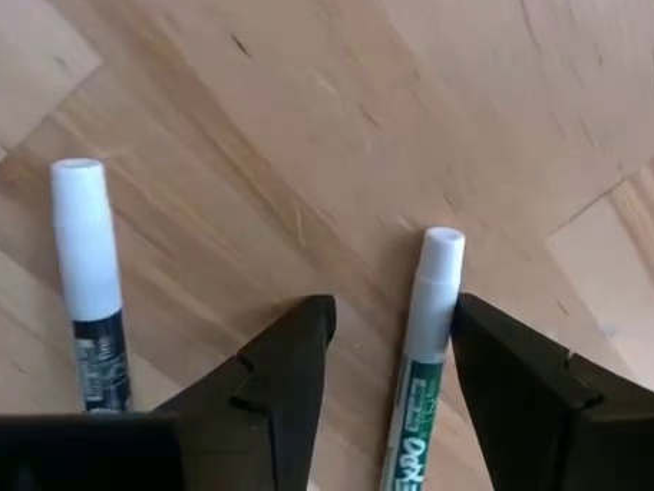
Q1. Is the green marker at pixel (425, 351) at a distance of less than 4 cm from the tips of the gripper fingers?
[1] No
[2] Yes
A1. 2

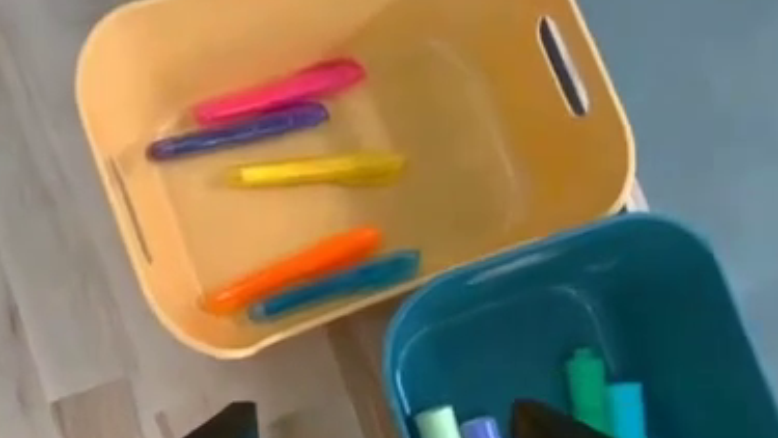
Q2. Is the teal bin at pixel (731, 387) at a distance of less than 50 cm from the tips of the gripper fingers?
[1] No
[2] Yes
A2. 2

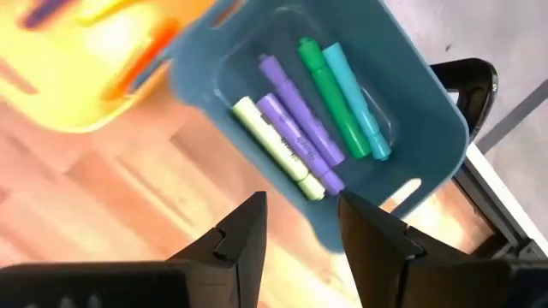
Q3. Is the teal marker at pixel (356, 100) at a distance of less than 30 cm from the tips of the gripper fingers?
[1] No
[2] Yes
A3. 2

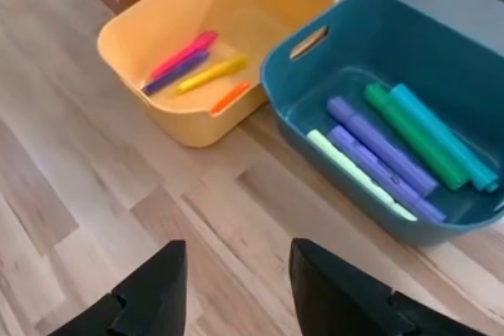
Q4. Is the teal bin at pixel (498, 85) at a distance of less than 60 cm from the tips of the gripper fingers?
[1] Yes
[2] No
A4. 1

